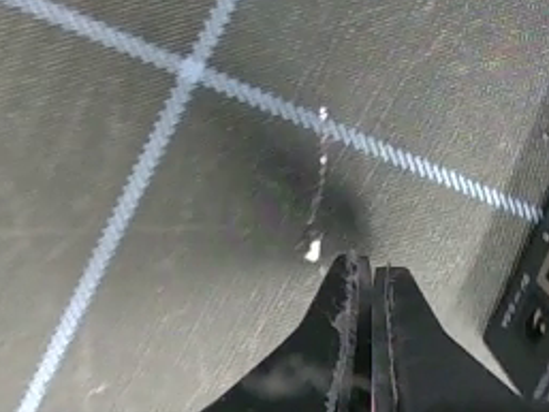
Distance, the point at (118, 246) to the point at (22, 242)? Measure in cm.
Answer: ~1.5 cm
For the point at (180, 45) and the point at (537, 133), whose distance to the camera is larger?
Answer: Probably the point at (537, 133).
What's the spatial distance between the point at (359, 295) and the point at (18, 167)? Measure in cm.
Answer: roughly 5.7 cm
